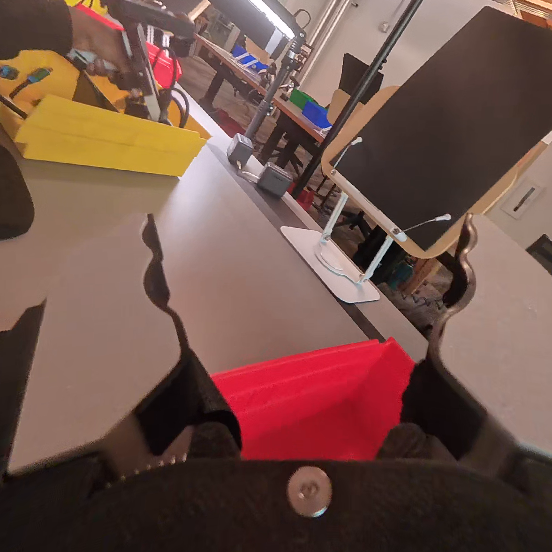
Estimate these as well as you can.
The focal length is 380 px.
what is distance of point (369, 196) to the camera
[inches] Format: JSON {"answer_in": 27.4}
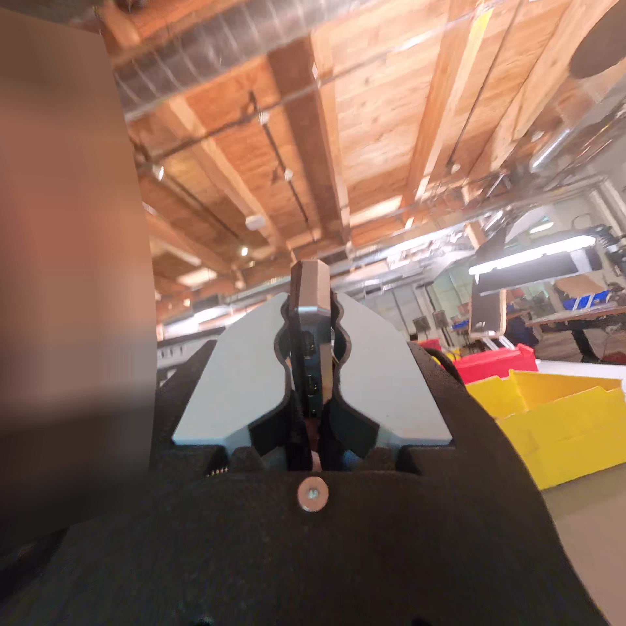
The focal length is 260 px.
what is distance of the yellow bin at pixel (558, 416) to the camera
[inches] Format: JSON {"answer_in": 13.6}
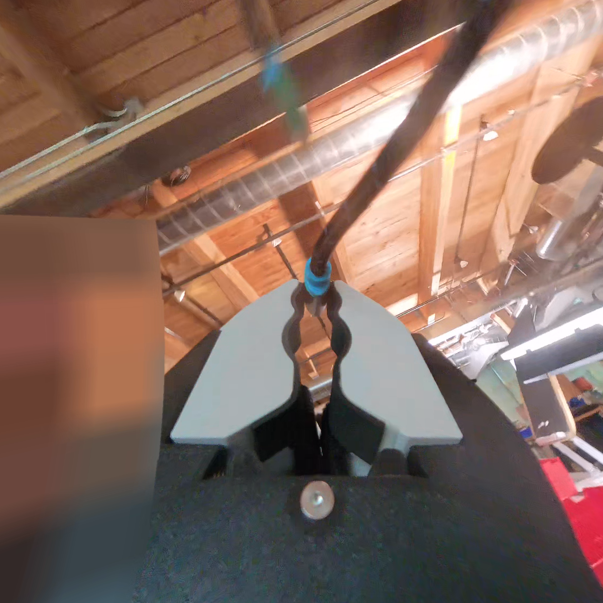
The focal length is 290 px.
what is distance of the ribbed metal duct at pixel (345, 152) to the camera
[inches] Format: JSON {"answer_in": 72.8}
